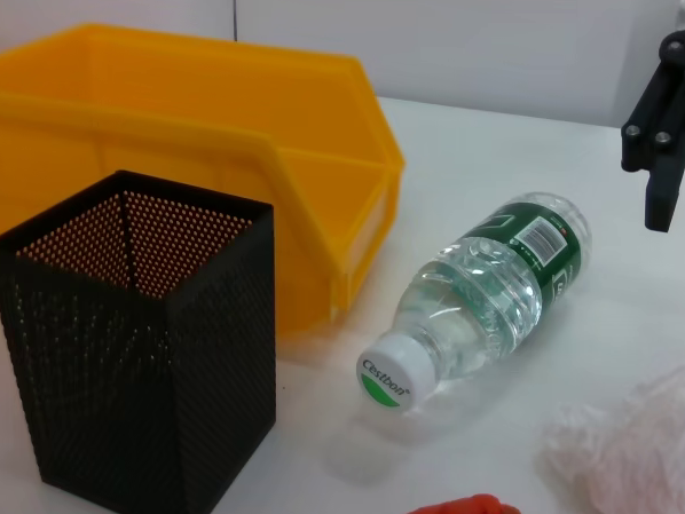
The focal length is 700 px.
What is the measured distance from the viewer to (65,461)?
262mm

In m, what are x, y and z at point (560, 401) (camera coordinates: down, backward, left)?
(0.069, -0.337, -0.104)

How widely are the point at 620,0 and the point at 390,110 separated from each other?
9.05 inches

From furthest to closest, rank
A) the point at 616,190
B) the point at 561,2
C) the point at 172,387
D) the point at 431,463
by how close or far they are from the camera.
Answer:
1. the point at 561,2
2. the point at 616,190
3. the point at 431,463
4. the point at 172,387

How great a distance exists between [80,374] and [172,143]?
118mm

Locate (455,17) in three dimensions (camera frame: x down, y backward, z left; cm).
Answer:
(-23.4, -68.8, -11.0)

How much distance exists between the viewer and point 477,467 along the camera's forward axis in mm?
296

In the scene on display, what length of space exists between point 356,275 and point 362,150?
0.311 feet

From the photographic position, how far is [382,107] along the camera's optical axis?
2.312ft

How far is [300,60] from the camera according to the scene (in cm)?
40.9

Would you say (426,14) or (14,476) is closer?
(14,476)

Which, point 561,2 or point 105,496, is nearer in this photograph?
point 105,496

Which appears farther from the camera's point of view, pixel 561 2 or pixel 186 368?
pixel 561 2

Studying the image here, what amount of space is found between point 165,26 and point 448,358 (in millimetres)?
449

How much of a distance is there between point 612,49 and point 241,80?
0.41 metres

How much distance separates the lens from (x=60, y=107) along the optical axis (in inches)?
12.34

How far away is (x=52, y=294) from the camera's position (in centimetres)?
21.9

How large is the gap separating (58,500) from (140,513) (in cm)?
3.5

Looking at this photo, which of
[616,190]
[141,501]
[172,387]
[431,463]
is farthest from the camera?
[616,190]

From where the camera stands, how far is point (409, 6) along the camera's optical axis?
695 millimetres

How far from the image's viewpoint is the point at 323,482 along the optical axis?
0.935 ft

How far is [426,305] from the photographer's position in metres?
0.32

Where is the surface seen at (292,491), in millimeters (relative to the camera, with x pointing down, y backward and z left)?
(94, -280, 20)
